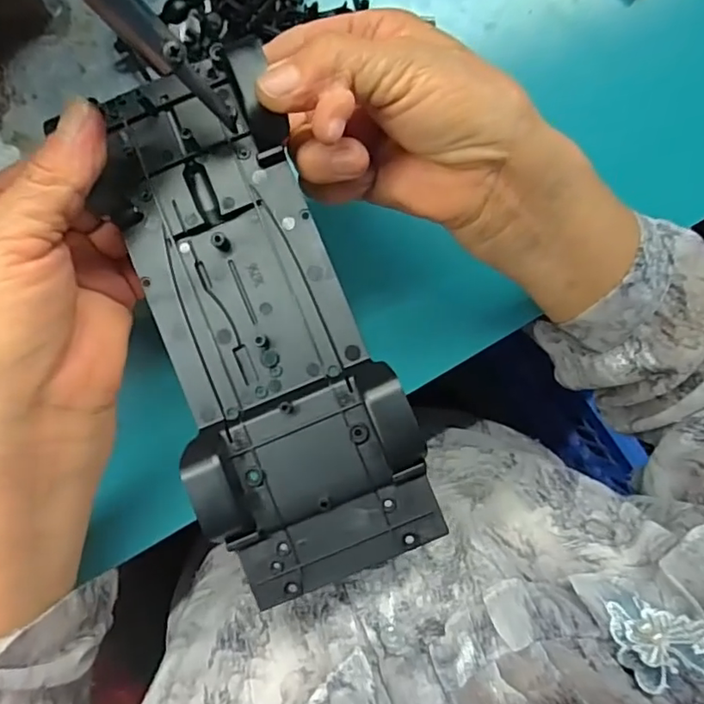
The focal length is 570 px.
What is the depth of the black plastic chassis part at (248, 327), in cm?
20.4
